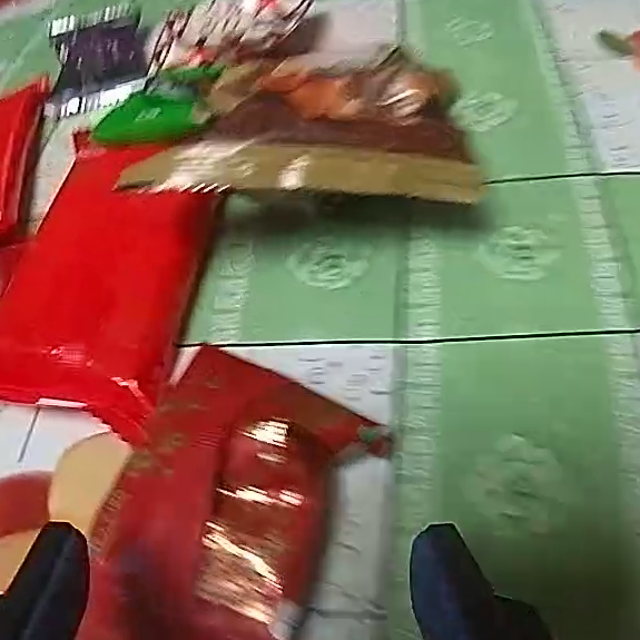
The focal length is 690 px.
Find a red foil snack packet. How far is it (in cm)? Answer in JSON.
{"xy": [217, 520], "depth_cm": 13.4}
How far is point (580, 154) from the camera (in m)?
0.19
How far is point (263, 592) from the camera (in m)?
0.13
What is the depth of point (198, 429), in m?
0.15
